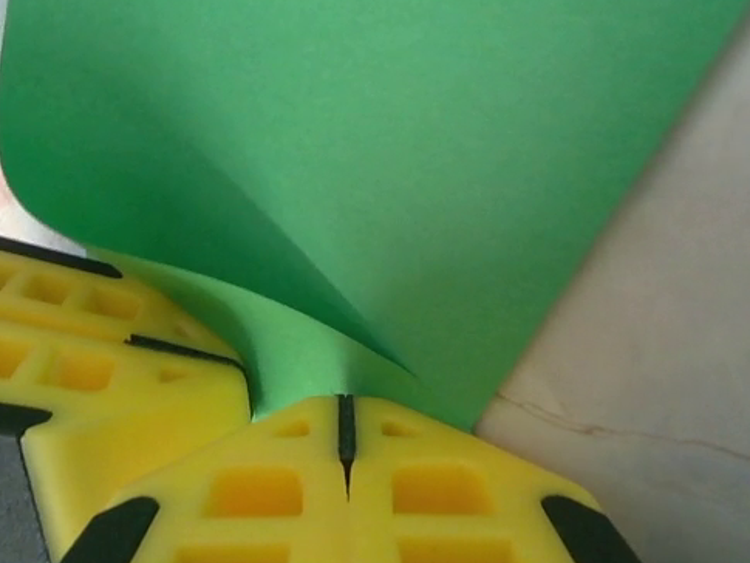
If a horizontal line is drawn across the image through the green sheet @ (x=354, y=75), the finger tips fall below it.
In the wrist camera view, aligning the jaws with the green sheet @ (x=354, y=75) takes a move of 0 in right and 2 in up.
